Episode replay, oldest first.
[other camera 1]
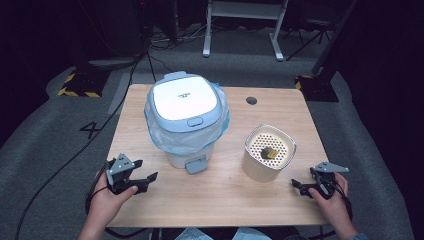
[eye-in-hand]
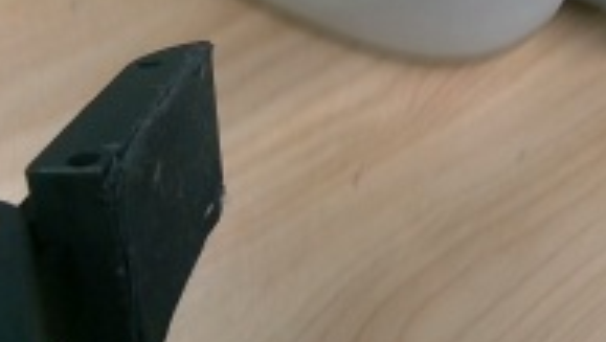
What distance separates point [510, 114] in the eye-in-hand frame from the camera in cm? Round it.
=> 20
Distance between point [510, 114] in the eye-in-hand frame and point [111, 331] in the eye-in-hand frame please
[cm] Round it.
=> 15
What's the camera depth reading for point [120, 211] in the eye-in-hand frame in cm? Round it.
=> 8
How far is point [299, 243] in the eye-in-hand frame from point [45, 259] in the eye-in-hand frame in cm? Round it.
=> 11
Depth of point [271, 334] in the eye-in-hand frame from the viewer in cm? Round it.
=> 17
